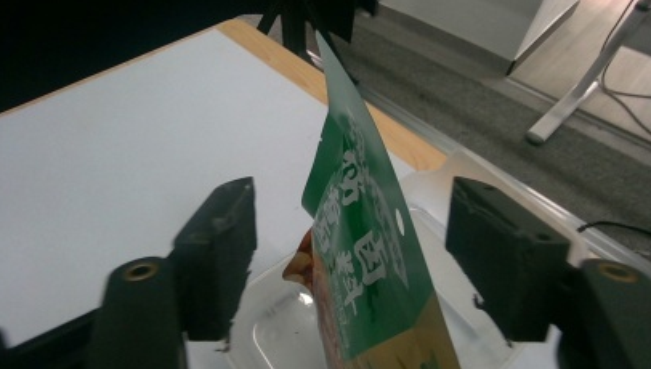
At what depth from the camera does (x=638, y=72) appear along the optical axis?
1.561m

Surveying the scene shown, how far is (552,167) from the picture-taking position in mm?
1232

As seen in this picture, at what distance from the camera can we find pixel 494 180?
28.9 cm

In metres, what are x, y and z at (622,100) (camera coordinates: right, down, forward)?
(1.245, -0.353, 1.453)

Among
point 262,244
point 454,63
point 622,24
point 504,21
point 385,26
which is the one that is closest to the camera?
point 262,244

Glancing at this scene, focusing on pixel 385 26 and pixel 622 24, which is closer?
pixel 622 24

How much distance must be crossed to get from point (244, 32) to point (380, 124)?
0.981 ft

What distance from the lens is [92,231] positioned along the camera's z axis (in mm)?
341

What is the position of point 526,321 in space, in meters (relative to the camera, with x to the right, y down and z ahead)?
(0.041, 0.028, 0.071)

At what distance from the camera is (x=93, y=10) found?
2.443 ft

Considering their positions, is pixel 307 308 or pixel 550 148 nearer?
pixel 307 308

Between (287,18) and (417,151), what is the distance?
126.4cm

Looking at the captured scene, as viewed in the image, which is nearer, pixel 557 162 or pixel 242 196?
pixel 242 196

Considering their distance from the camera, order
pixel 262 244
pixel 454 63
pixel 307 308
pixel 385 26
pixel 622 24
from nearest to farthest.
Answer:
pixel 307 308
pixel 262 244
pixel 622 24
pixel 454 63
pixel 385 26

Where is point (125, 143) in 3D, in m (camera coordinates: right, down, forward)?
(-0.237, -0.049, 0.411)

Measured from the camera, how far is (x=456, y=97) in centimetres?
143.7

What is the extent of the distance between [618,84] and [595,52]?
243 millimetres

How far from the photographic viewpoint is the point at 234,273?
78mm

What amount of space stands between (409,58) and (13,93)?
4.592 ft

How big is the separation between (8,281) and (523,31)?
66.05 inches

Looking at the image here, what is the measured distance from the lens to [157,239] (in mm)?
337

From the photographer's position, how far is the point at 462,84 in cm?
148.2

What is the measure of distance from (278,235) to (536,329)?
0.938ft
